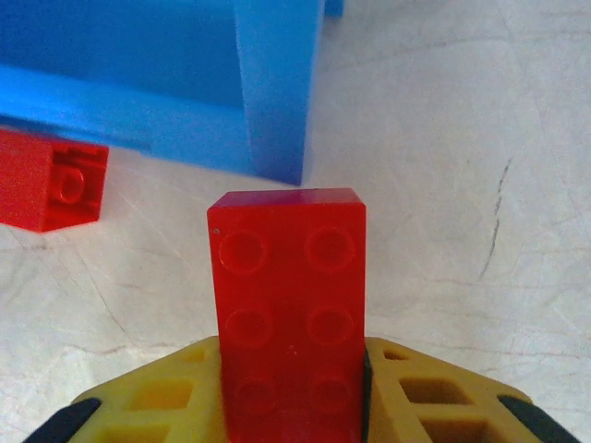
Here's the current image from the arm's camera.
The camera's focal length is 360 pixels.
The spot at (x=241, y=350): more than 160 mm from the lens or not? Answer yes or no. No.
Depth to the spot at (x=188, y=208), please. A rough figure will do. 147 mm.
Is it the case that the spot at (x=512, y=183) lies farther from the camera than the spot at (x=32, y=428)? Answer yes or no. No.
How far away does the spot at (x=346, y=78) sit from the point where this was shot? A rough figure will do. 134 mm.
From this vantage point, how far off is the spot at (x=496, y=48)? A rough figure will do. 128 mm.
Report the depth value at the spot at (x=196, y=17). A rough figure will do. 135 mm.
